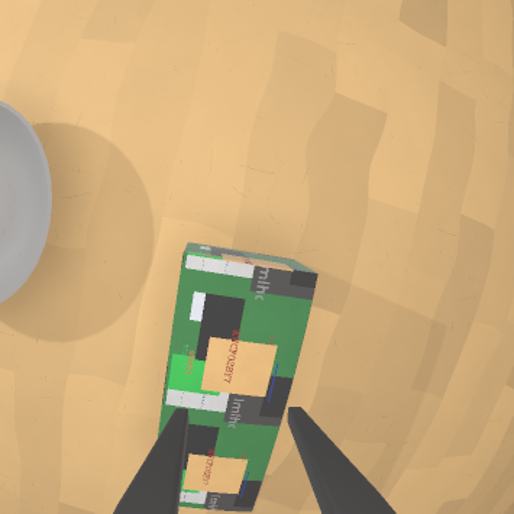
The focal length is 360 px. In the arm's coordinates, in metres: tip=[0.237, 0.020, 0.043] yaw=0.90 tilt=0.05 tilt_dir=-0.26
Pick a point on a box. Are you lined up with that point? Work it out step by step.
Box: at (233, 367)
Going straight down, the gripper lands at: (225, 338)
Error right in the image ~ 0.006 m
Error up in the image ~ -0.018 m
Image right, in the arm's axes = (cos(yaw), sin(yaw)) = (cos(0.90), sin(0.90)) = (0.622, 0.783)
Image up, in the arm's axes = (-sin(yaw), cos(yaw)) = (-0.783, 0.622)
Move = error right * image right + error up * image up = 0.006 * (0.622, 0.783) + (-0.018) * (-0.783, 0.622) = (0.018, -0.006) m
New position = tip + move = (0.237, 0.020) + (0.018, -0.006) = (0.255, 0.014) m
Length of the move = sqrt(0.018**2 + (-0.006)**2) = 0.019 m
Lined up (within 0.02 m)? 0.019 < 0.02, so yes
